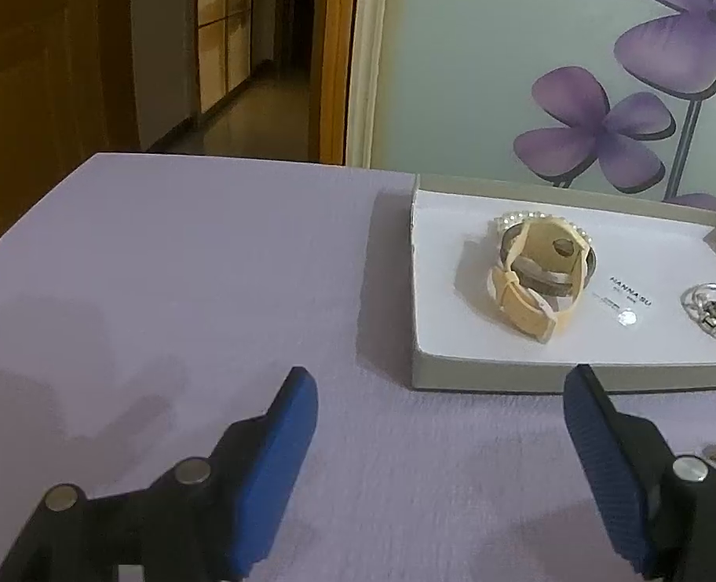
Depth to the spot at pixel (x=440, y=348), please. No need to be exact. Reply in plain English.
From where the picture was taken, the spot at pixel (x=440, y=348) is about 25cm away.
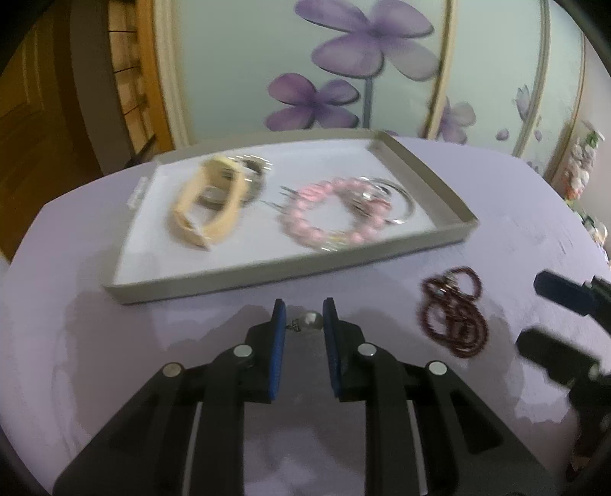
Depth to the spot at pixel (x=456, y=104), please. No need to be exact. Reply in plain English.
From where the picture was taken, the spot at pixel (x=456, y=104) is about 64cm away.
